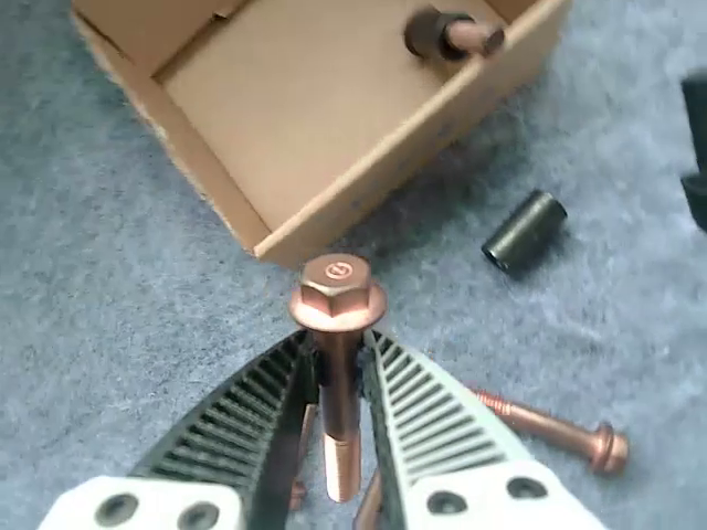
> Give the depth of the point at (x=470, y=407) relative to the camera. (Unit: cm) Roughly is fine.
10 cm or so.
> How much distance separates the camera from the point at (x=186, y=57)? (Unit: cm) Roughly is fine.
It's 26 cm away.
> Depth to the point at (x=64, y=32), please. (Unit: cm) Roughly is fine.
About 29 cm.
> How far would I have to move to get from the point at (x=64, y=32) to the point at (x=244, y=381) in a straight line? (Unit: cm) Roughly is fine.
That's roughly 28 cm.
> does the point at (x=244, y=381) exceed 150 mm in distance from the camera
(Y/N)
N
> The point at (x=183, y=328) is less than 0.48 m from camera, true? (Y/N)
Y
